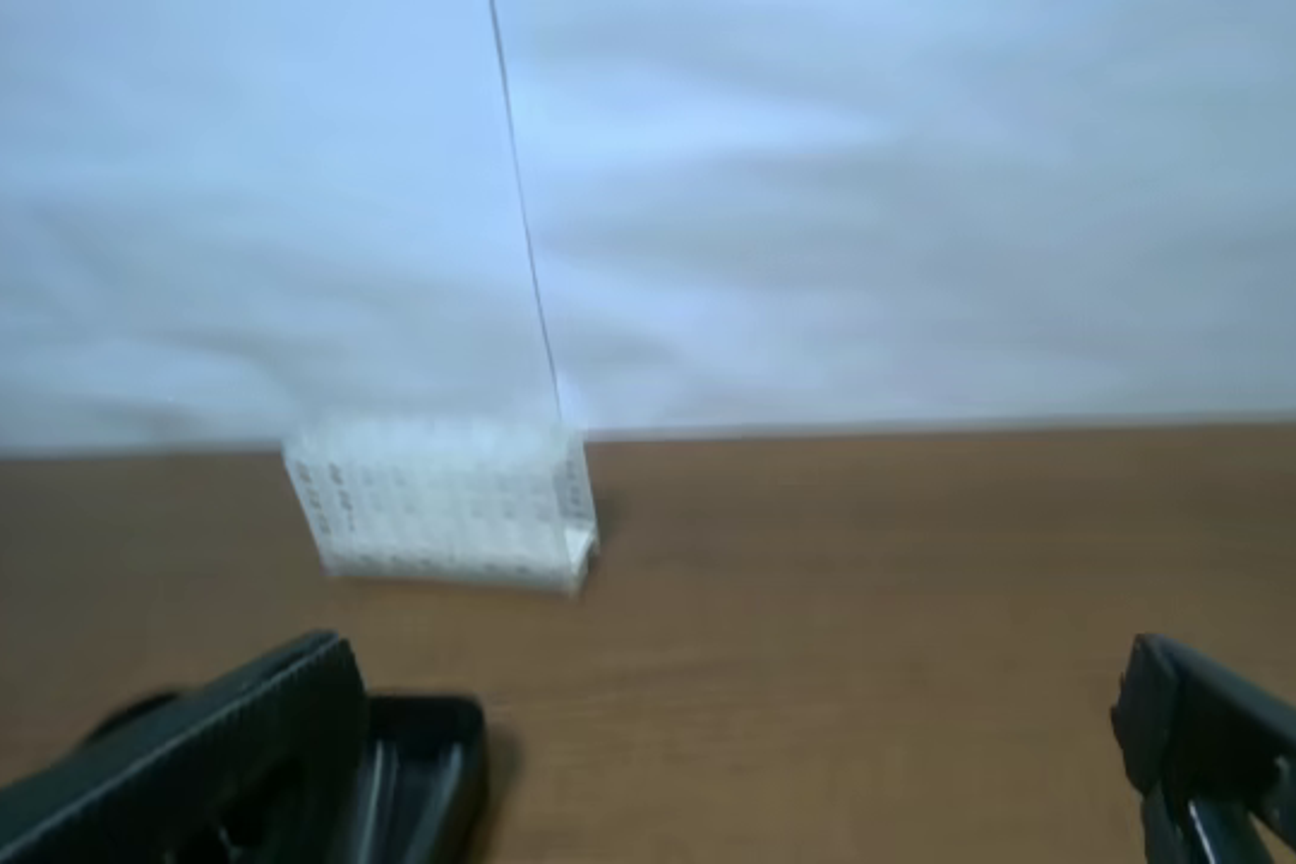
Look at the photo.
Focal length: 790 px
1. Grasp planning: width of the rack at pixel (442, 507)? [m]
Maybe 0.102 metres.
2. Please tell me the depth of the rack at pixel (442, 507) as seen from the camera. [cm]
I'd estimate 48.2 centimetres.
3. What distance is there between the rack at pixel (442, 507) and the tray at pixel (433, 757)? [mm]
Estimated: 161 millimetres.
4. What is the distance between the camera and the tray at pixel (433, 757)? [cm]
Depth: 36.7 centimetres.
